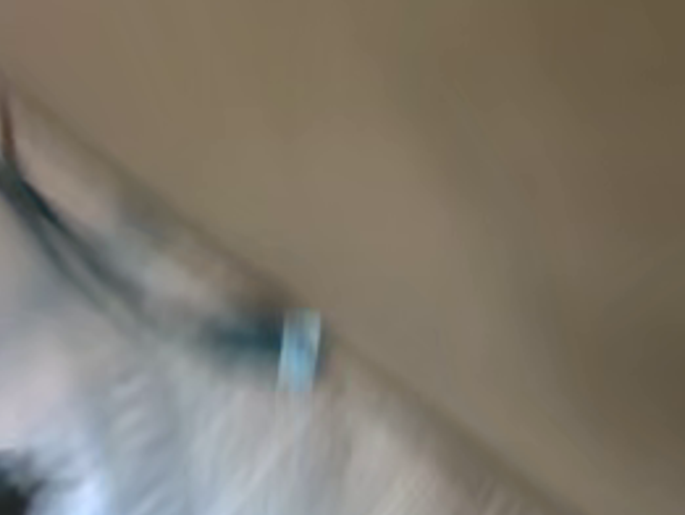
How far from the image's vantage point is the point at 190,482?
29.1cm

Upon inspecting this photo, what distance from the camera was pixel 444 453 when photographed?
0.288 meters

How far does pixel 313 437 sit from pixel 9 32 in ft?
0.564

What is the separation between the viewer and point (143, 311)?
0.310m

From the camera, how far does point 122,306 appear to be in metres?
0.311

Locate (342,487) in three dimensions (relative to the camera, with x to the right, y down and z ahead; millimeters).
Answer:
(1, 75, 286)

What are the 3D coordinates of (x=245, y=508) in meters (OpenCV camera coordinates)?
(-0.030, 0.080, 0.287)

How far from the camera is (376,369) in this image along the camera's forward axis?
29.4 centimetres

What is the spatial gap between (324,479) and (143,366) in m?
0.073

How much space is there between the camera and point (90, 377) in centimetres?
30.4

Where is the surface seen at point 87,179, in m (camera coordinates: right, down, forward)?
(-0.094, -0.029, 0.327)

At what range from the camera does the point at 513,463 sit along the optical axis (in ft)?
0.913

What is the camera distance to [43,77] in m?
0.308

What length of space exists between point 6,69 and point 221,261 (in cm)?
11.1

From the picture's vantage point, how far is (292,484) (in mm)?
288
